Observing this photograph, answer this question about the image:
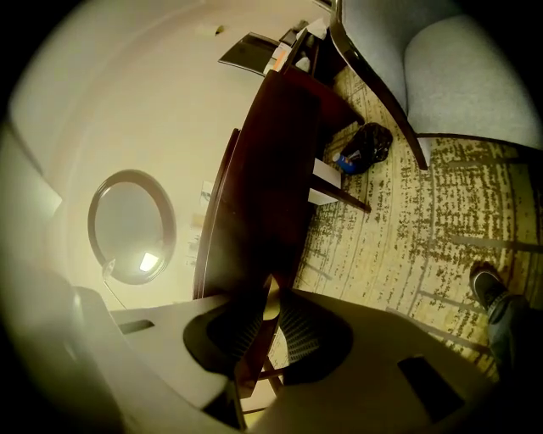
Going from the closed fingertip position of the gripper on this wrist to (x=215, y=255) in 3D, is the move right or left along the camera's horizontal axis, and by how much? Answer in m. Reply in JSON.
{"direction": "left", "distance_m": 0.042}

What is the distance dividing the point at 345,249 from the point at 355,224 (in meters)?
0.167

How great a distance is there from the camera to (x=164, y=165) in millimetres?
676

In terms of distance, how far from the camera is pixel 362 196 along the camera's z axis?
67.8cm

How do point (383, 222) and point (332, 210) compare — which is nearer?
point (383, 222)

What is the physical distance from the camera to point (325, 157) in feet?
3.516

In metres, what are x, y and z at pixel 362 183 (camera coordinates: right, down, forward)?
(0.576, -0.239, 0.690)

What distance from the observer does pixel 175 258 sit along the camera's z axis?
2.456 ft

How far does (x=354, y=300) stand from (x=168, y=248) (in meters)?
1.186

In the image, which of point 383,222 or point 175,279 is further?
point 175,279

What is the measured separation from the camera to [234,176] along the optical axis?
0.346 ft

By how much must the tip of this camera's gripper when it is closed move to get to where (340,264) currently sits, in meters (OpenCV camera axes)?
(0.436, 0.217, 0.607)

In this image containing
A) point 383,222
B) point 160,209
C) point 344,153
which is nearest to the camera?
point 383,222

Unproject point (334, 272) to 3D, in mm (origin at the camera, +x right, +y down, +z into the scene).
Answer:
(404, 326, 735)

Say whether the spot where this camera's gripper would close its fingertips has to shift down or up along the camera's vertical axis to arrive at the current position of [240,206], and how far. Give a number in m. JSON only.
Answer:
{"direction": "up", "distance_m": 0.066}

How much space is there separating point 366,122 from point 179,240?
157.9cm

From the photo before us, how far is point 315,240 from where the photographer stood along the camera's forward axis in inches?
38.85

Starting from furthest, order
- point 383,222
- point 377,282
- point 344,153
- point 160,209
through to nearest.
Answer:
point 344,153 → point 160,209 → point 383,222 → point 377,282

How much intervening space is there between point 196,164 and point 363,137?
1.095 meters

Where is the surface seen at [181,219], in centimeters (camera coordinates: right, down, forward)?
(-60.1, -1.0, 75.2)

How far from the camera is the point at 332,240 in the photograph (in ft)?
2.726

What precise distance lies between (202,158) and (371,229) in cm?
113.0

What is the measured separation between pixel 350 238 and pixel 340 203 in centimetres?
27.1

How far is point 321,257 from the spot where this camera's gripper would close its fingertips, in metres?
0.879

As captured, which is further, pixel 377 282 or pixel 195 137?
pixel 195 137

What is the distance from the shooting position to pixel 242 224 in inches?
4.20

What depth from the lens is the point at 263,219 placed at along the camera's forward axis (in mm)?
110
